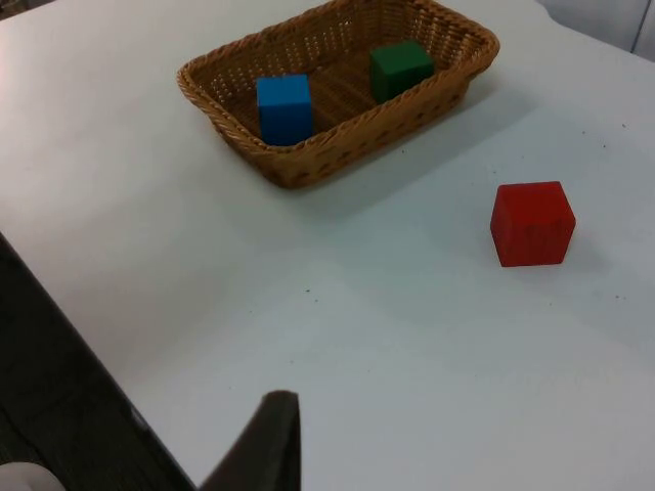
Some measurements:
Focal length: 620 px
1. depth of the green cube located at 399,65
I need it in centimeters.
61.5 cm
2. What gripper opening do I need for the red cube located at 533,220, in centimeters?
7.0 cm
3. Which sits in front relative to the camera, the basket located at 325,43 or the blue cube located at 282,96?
The blue cube
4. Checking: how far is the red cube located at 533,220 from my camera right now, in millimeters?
482 mm
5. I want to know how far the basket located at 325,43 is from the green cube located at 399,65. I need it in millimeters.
127 mm
